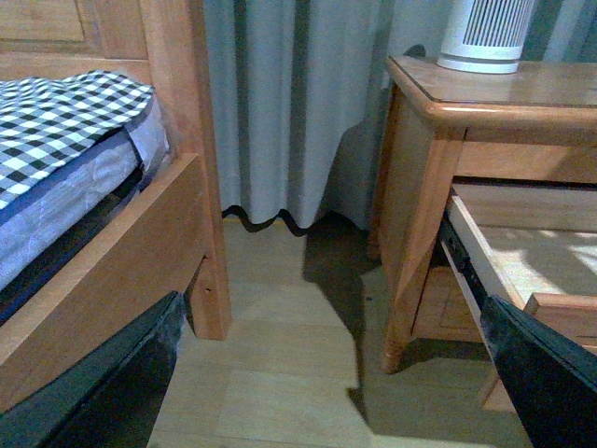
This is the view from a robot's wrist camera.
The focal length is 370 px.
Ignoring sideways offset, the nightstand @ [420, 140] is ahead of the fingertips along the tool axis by 40.7 cm.
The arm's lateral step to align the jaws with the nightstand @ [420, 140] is 15.3 cm to the right.
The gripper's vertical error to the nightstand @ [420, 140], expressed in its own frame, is 7.5 cm down.
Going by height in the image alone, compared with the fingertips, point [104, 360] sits lower.
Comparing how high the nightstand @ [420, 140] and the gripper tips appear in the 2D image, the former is higher.
